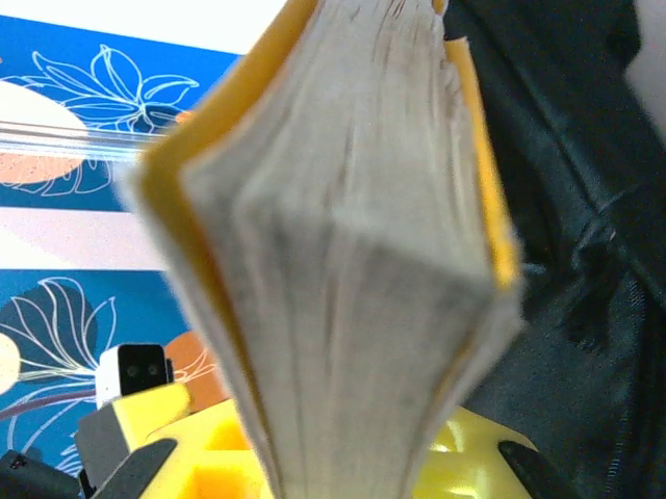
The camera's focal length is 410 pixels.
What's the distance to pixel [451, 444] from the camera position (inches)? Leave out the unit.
2.5

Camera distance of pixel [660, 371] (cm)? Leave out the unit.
15.7

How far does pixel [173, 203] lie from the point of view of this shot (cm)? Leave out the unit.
4.8

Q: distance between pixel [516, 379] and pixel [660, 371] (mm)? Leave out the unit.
69

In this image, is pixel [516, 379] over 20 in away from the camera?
no

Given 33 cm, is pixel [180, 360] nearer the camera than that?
no

